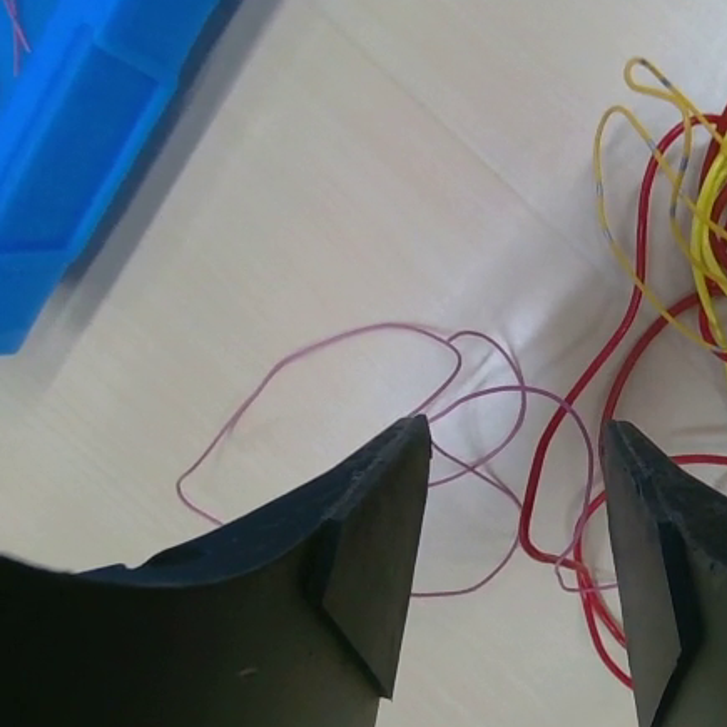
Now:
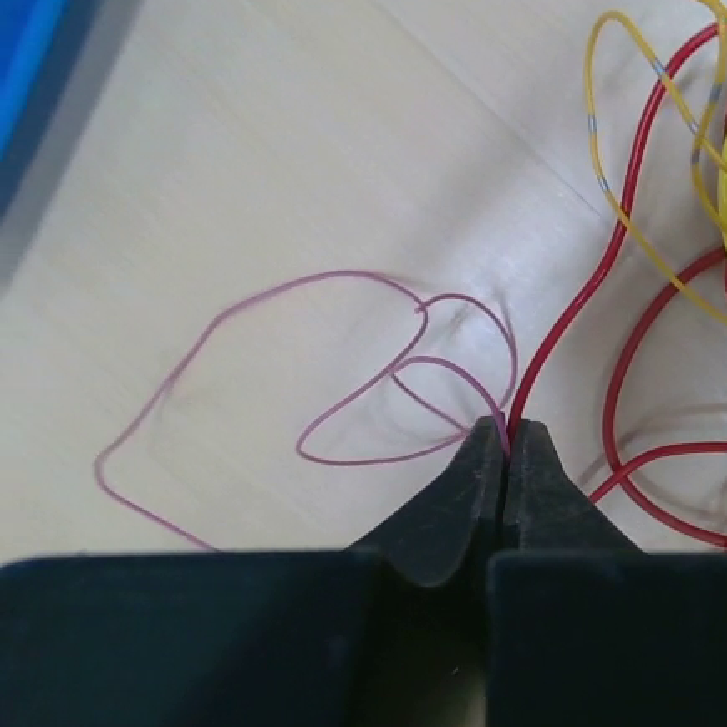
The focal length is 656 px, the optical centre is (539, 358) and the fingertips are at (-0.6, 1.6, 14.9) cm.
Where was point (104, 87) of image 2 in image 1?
[186, 164]
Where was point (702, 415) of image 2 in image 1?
[687, 436]
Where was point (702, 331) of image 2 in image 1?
[682, 365]
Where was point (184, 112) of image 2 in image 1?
[254, 185]
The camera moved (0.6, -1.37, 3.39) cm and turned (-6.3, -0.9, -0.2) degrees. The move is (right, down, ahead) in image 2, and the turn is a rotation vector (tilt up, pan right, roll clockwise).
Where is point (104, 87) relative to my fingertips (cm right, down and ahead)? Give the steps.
Same point in image 1: (186, 164)
Lens distortion: small
Without the rotation = (186, 164) rotated by (6.3, 0.9, 0.2) degrees = (186, 83)
Shift in x = 186 - 104 = 82 px
Pixels from centre = 186 - 539 = -353 px
Depth = (focal length * move right - pixels from centre * move ahead) / shift = (656 * 0.6 - (-353) * 3.39) / 82 = (393.6 - (-1196.67)) / 82 = 1590.27 / 82 = 19.4 cm
Right of the camera: about -13.1 cm
Down from the camera: about -8.1 cm
From the fingertips = (right, down, depth) - fingertips = (-13.1, -8.1, 19.4) - (-0.6, 1.6, 14.9) = (-12.5, -9.7, 4.5) cm
Between the fingers? no
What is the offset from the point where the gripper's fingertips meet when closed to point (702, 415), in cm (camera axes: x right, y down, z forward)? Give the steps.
Same point in image 1: (687, 436)
Lens distortion: small
Without the rotation = (687, 436) rotated by (6.3, 0.9, 0.2) degrees = (697, 364)
Shift in y = 364 - 415 = -51 px
Pixels from centre = 364 - 358 = 6 px
Depth = (focal length * move down - pixels from centre * move ahead) / shift = (656 * (-1.37) - 6 * 3.39) / (-51) = (-898.72 - 20.34) / (-51) = -919.06 / (-51) = 18.0 cm
Right of the camera = (x - centre x) * depth / focal length = (702 - 539) * 18.0 / 656 = 4.5 cm
Down from the camera = (y - centre y) * depth / focal length = (415 - 358) * 18.0 / 656 = 1.6 cm
From the fingertips = (right, down, depth) - fingertips = (4.5, 1.6, 18.0) - (-0.6, 1.6, 14.9) = (5.1, 0.0, 3.1) cm
Between the fingers? no
